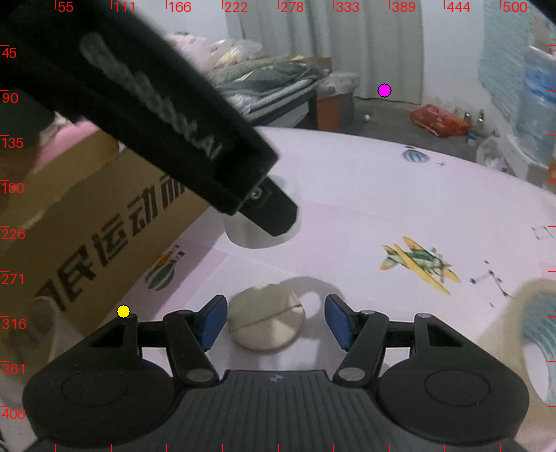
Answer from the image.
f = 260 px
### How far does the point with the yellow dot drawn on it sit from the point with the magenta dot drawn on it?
About 9.2 feet

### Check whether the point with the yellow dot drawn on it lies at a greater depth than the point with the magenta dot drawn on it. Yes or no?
No

